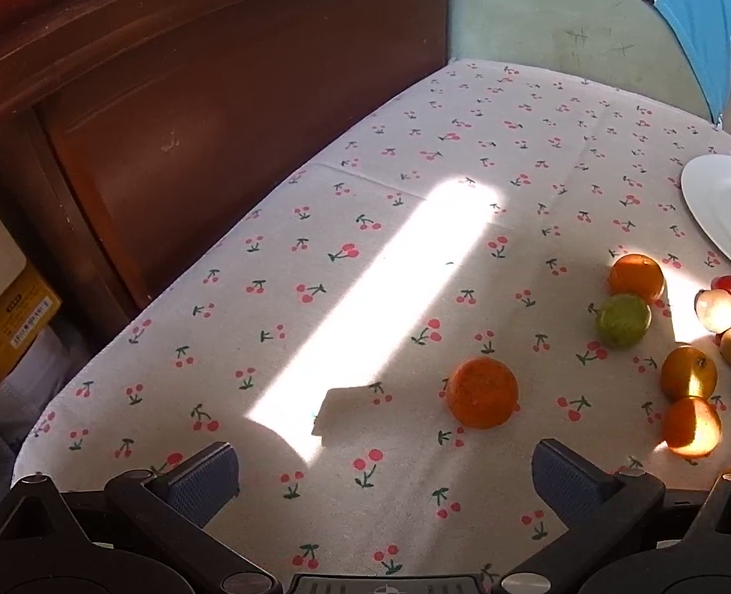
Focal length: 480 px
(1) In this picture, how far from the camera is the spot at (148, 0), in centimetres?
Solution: 18.9
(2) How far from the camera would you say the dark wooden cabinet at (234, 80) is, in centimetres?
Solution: 27.8
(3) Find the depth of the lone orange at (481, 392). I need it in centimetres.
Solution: 19.5
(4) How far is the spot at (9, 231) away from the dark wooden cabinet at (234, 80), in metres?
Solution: 0.207
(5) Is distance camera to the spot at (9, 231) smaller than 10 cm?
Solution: No
